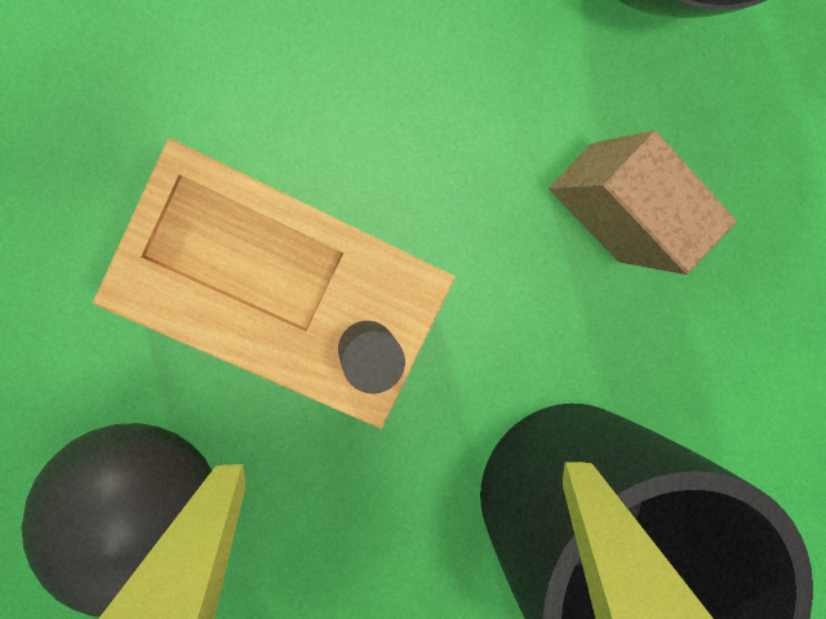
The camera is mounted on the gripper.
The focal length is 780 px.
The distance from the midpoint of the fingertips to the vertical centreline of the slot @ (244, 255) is 0.047 metres.
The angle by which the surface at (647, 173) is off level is 0°.
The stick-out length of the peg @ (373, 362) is 0.019 metres.
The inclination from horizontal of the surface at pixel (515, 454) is 86°.
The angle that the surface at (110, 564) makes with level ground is 7°.
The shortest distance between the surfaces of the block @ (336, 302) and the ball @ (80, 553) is 0.033 metres.
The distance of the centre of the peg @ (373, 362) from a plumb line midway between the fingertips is 0.008 metres.
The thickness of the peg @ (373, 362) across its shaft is 0.016 metres.
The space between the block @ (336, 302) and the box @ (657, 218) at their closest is 0.050 metres.
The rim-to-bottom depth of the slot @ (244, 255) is 0.007 metres.
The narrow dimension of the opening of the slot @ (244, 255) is 0.024 metres.
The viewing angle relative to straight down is 12°.
